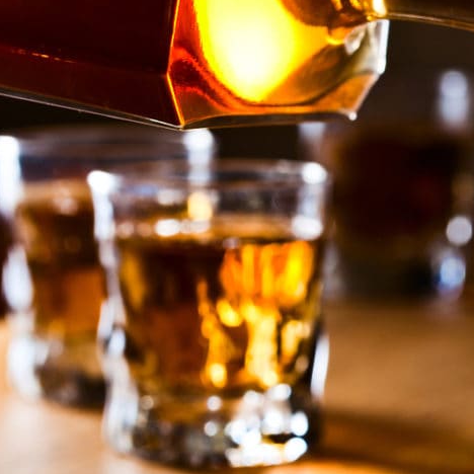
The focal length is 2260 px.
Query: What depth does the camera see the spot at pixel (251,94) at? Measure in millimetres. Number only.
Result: 436
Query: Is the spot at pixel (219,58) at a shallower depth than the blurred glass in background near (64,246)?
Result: Yep
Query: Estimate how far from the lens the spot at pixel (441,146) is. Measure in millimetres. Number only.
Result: 811
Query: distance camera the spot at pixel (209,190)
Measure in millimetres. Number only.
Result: 555
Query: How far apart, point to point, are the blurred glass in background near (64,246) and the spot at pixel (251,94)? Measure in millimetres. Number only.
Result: 196
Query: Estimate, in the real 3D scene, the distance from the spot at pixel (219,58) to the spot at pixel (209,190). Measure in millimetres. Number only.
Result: 130
